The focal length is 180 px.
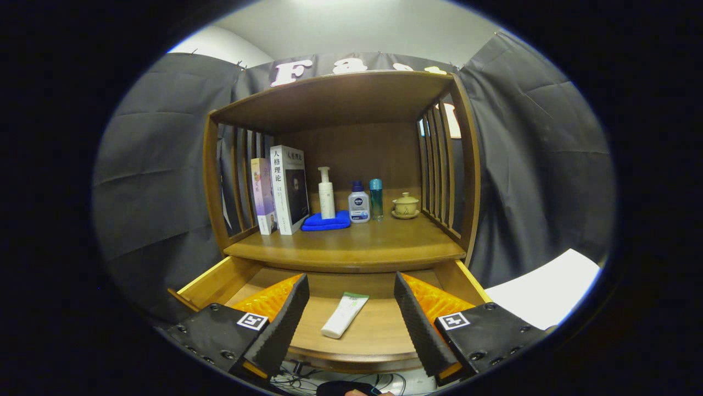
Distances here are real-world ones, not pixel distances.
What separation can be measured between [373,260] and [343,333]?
16.7 cm

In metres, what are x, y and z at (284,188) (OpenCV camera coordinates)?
(-0.185, -0.051, 0.441)

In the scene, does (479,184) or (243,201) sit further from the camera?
(243,201)

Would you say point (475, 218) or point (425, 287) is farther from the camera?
point (475, 218)

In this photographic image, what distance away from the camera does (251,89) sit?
88.6cm

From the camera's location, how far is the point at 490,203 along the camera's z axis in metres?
0.842

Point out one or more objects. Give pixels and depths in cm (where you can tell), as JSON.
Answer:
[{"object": "countertop", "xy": [351, 247], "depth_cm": 36.3}, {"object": "white pump bottle", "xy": [326, 193], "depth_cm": 54.3}, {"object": "slatted cabinet", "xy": [467, 165], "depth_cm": 26.2}, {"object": "pulled-out drawer", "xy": [211, 283]}, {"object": "folded blue cloth", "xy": [332, 224], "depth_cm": 49.7}, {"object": "saucer", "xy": [405, 216], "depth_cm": 53.3}]

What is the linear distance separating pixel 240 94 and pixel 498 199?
6.094ft

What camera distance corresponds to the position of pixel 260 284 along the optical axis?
0.378 m

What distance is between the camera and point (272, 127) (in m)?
0.500

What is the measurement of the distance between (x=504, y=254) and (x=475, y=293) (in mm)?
854

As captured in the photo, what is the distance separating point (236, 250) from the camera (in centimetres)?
34.8

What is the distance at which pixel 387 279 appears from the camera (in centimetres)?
39.9

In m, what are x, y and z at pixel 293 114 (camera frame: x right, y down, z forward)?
(-0.175, -0.292, 0.424)

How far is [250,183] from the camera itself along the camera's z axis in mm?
485

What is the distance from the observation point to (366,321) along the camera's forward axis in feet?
0.872

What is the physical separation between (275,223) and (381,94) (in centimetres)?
49.1
